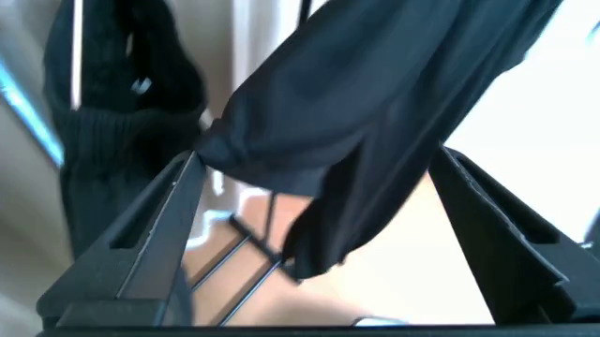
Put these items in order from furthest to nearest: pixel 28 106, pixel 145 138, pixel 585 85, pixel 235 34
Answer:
pixel 585 85 > pixel 235 34 > pixel 28 106 > pixel 145 138

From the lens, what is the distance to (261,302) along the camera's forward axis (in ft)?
3.771

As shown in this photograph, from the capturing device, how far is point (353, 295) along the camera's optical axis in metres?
1.214

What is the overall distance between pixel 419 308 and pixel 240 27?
1202 mm

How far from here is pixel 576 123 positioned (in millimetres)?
1151

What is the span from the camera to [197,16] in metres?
0.578

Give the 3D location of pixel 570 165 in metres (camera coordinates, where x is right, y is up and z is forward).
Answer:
(1.138, 0.012, 1.239)

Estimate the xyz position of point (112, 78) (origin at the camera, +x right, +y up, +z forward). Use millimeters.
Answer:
(-169, 83, 279)

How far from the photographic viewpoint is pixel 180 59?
324mm

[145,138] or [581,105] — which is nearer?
[145,138]

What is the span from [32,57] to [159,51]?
222mm

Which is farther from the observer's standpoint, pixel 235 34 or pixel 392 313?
pixel 392 313

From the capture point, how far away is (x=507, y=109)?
4.237ft

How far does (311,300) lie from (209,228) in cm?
51.2

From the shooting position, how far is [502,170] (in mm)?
1454

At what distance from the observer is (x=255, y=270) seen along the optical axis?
1.220 m

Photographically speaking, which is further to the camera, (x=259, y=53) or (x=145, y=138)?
(x=259, y=53)

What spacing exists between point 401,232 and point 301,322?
629 millimetres

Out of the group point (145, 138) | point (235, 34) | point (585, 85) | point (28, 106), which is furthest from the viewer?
point (585, 85)

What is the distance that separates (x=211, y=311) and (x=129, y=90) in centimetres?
100.3

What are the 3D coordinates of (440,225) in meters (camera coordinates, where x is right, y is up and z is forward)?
(0.704, -0.278, 1.474)

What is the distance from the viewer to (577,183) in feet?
4.128

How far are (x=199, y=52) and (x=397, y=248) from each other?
3.800ft
